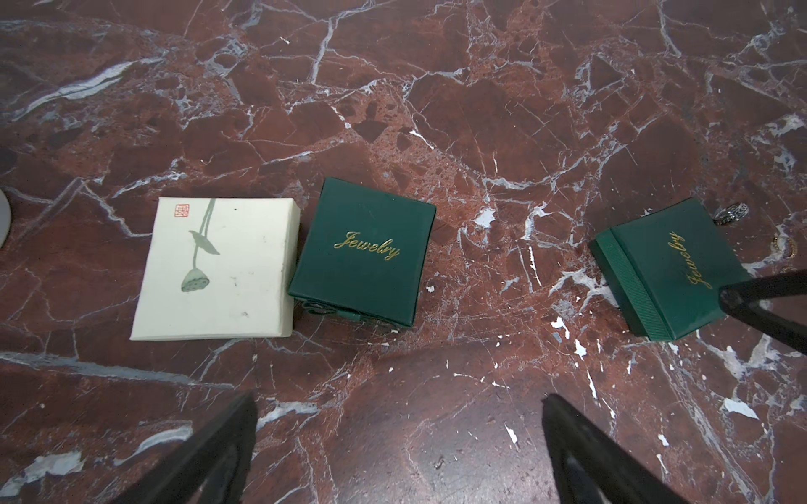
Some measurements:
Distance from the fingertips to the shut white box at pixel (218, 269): 6.0 inches.
